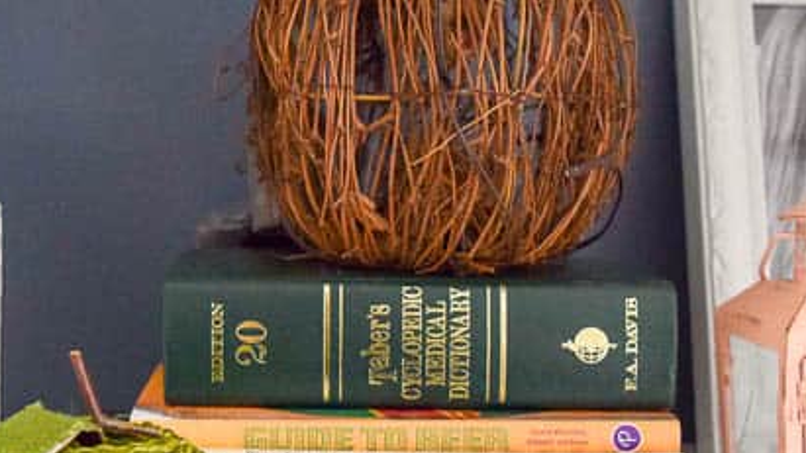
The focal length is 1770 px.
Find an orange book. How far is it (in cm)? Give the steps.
Position in the image: (410, 428)
Endpoints: (132, 420), (677, 436)
Size in the image = √((677 - 132)² + (436 - 420)²) = 545 px
Physical size ≈ 21.4 cm
Distance from the camera = focal length × physical size / size in the image = 1770 × 21.4 / 545 = 69.5 cm
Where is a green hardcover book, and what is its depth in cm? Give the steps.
Position in the image: (414, 338)
Endpoints: (163, 330), (673, 346)
Size in the image = √((673 - 163)² + (346 - 330)²) = 510 px
Physical size ≈ 20.3 cm
Distance from the camera = focal length × physical size / size in the image = 1770 × 20.3 / 510 = 70.5 cm
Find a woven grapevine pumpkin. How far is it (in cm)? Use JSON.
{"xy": [442, 83], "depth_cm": 70.3}
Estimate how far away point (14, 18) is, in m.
0.907
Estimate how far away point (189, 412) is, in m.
0.706
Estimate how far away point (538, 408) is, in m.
0.709
